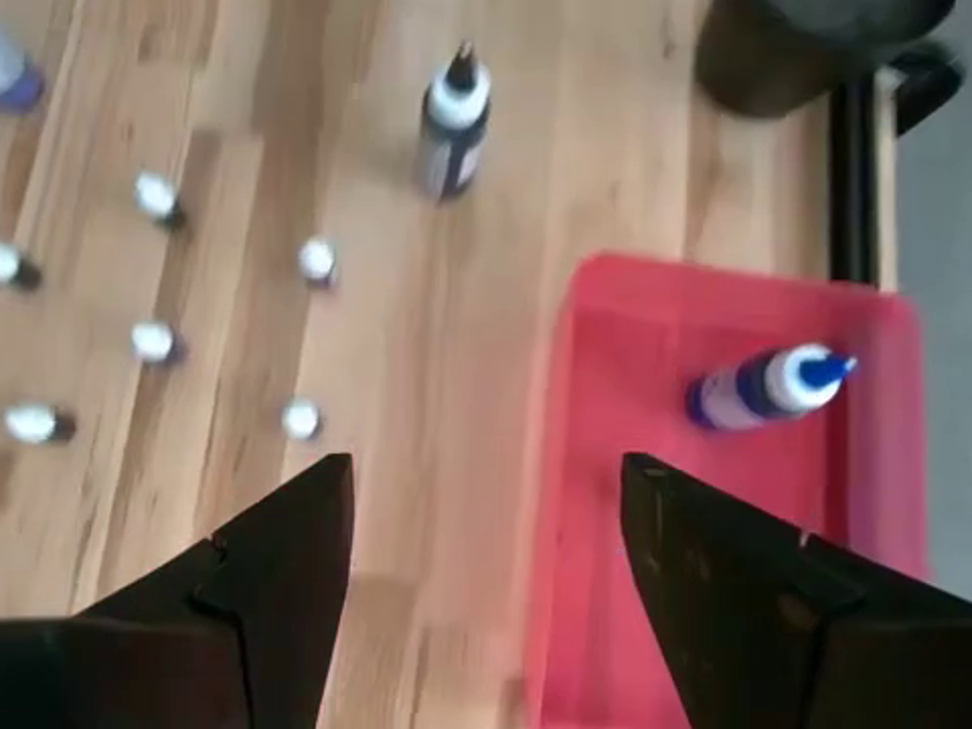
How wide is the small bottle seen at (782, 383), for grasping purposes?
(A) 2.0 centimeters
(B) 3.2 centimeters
B

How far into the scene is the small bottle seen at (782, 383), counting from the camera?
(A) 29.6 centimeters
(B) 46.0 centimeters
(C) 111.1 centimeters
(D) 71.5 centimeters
A

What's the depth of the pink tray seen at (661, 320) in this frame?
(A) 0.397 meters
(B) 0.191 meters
A

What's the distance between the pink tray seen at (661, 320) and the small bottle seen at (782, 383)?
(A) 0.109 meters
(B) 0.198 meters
A

